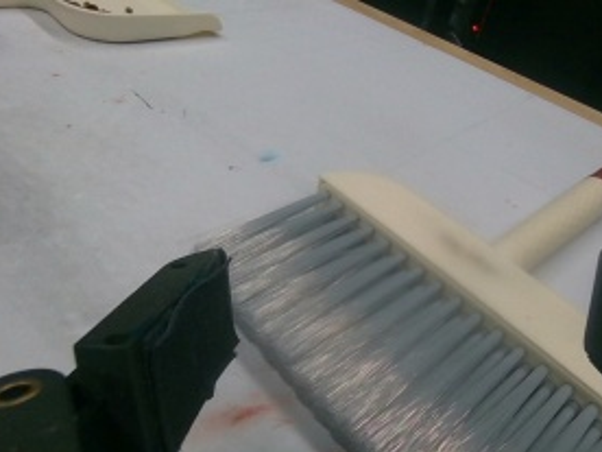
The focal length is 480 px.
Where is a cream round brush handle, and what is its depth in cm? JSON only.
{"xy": [574, 212], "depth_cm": 24.6}
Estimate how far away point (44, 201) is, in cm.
19.7
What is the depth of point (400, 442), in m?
0.138
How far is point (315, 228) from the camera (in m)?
0.198
